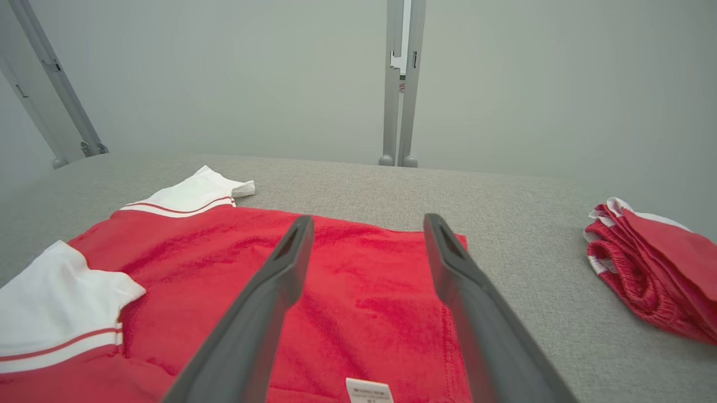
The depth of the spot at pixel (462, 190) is 39.5 cm.
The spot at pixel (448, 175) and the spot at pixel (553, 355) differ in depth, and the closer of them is the spot at pixel (553, 355).
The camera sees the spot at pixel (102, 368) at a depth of 18.8 cm.
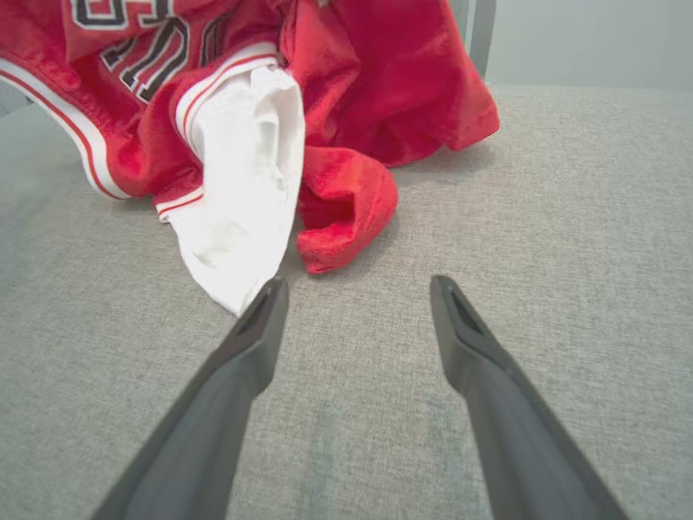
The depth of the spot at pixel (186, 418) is 6.3 cm.
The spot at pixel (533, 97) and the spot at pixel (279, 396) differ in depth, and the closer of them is the spot at pixel (279, 396).
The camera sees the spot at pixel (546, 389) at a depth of 15.1 cm.
